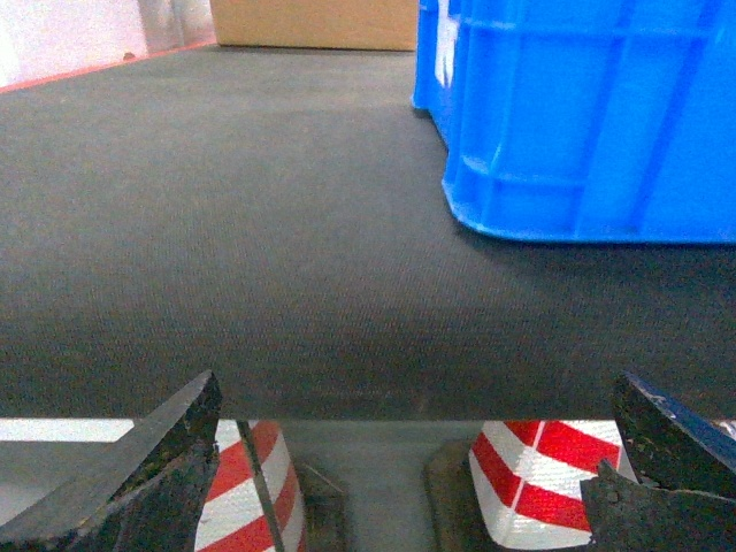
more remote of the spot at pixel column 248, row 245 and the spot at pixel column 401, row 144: The spot at pixel column 401, row 144
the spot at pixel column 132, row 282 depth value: 20.3cm
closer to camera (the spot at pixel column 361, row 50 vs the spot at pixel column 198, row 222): The spot at pixel column 198, row 222
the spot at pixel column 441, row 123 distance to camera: 37.7cm
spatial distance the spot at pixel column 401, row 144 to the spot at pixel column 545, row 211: 19.3cm
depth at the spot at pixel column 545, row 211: 21.4cm
